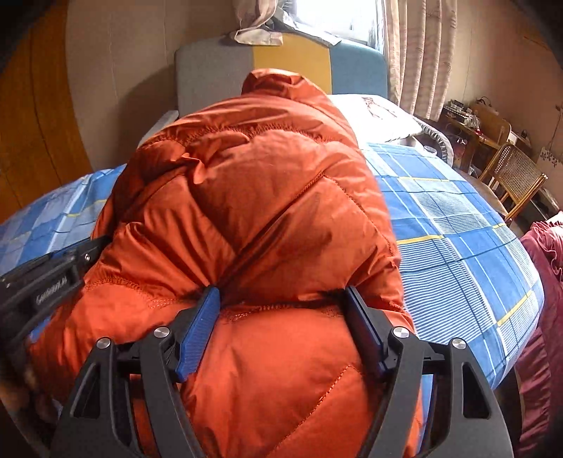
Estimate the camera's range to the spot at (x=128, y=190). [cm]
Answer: 12.7
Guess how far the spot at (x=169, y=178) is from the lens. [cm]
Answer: 11.8
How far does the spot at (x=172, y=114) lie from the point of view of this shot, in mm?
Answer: 766
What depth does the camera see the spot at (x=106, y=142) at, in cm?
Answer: 104.2
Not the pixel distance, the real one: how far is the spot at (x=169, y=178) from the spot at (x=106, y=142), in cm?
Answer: 160.0
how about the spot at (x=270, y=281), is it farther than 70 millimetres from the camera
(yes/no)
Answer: yes
